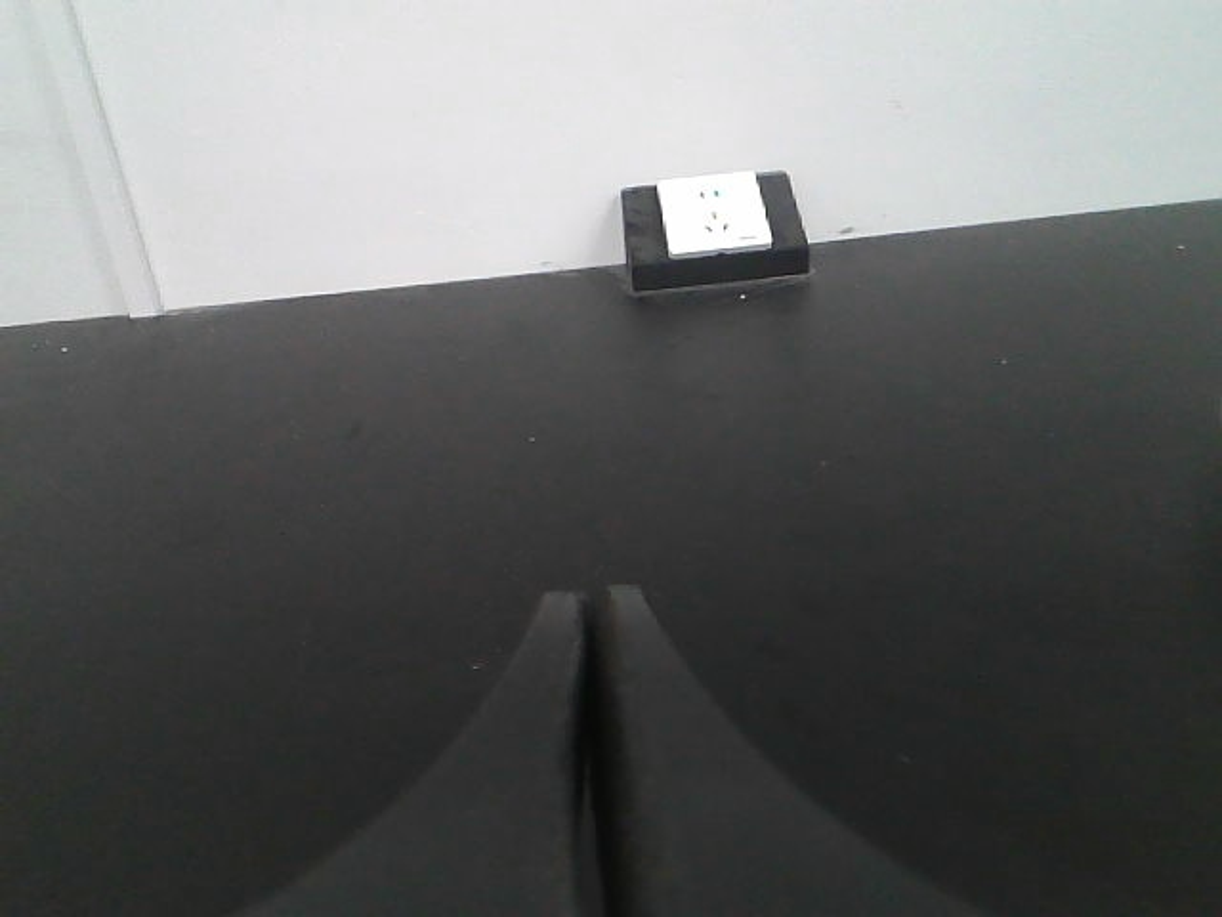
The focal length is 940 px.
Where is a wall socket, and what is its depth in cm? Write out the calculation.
Location: (715, 214)
Endpoints: (662, 220), (765, 208)
Size in pixels = √((765 − 662)² + (220 − 208)²) = 104 px
Physical size ≈ 8.8 cm
Depth = focal length × physical size / size in pixels = 940 × 8.8 / 104 = 79.5 cm
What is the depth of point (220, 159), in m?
0.807
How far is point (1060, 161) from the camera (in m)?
0.856
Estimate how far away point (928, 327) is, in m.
0.653
